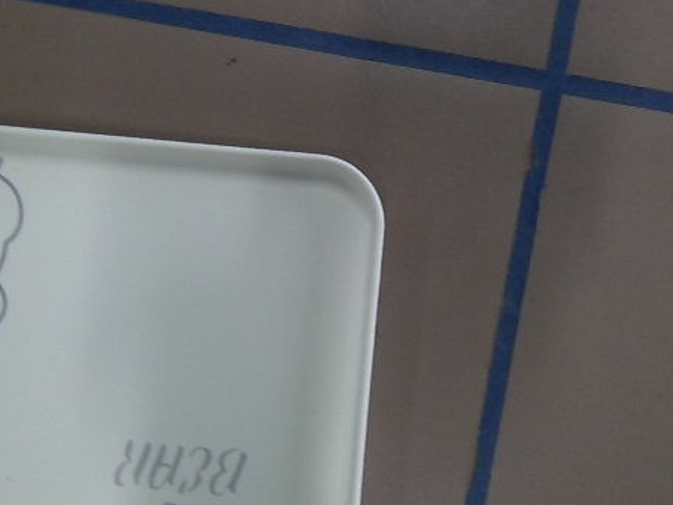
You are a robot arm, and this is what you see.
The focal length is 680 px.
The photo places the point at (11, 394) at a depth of 35 centimeters.
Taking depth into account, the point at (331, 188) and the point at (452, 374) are 11 centimeters apart.
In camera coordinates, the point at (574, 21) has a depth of 34 centimeters.
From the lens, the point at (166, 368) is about 34 centimeters away.
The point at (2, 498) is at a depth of 35 centimeters.
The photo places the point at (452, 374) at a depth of 34 centimeters.
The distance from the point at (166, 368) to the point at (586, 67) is 26 centimeters.
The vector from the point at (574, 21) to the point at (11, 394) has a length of 34 centimeters.
